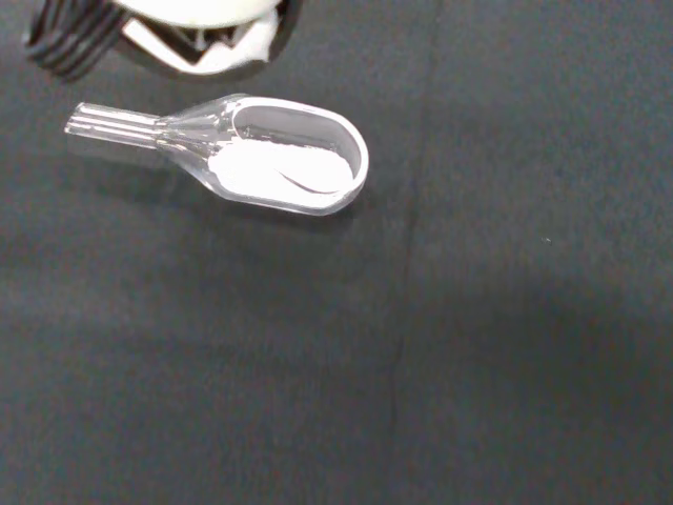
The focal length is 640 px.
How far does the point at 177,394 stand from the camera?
20.1 cm

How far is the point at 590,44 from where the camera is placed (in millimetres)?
270

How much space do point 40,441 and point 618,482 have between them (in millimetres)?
172

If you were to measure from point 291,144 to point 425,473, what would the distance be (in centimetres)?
11.8

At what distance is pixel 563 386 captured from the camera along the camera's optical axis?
20.4 cm

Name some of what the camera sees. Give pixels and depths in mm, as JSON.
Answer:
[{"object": "weighing funnel", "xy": [274, 157], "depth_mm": 226}]

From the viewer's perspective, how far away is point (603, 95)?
25.8 cm

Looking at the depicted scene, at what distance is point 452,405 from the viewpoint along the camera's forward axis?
7.91 inches

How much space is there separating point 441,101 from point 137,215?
4.89 inches

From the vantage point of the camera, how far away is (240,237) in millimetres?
226

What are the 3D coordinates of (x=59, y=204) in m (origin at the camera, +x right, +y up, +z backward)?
(-0.100, 0.017, -0.231)

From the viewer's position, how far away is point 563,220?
0.760 ft

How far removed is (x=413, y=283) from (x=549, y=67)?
0.373ft

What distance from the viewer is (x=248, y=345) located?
8.22 inches

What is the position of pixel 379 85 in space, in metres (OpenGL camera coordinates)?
(0.016, 0.067, -0.258)
